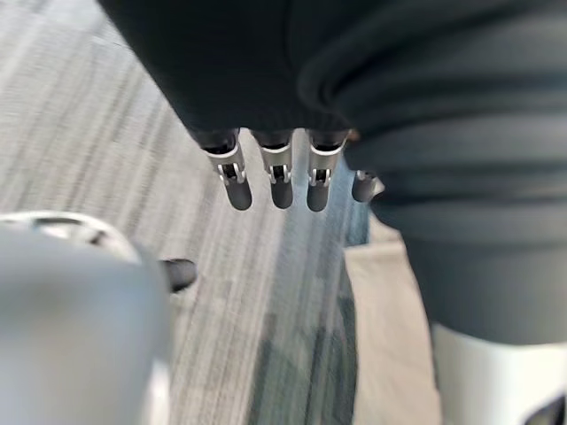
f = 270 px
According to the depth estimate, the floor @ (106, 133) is 0.513 m from the camera.
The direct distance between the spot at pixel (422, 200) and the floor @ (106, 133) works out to 0.613 m.
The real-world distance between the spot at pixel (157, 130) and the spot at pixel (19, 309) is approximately 0.479 m.
